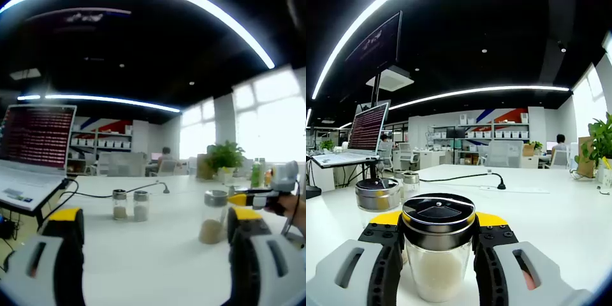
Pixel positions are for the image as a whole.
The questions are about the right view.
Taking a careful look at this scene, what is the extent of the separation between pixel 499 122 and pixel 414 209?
538.1 cm

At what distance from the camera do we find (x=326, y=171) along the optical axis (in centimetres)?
111.8

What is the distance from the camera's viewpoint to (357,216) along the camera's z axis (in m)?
0.224

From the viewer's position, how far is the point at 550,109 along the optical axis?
4.230m

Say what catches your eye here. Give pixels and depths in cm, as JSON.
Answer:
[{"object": "white bench", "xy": [542, 210], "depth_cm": 29.3}]

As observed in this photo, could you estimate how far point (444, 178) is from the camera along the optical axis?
694 mm

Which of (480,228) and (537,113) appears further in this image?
(537,113)

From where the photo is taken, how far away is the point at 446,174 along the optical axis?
31.37 inches

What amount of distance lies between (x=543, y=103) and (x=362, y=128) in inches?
227.74

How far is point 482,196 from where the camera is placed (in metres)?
0.439

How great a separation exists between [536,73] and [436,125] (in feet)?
13.636

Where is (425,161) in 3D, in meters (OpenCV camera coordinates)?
(-0.925, 0.219, 3.579)

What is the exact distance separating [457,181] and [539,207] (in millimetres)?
403

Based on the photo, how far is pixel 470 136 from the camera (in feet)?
17.782

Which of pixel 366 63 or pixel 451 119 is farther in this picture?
pixel 451 119

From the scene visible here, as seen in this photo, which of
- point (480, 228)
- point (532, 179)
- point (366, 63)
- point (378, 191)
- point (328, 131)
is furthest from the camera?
point (328, 131)

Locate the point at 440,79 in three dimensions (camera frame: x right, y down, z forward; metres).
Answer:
(-0.457, -1.998, 3.268)

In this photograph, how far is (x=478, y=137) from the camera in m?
5.284
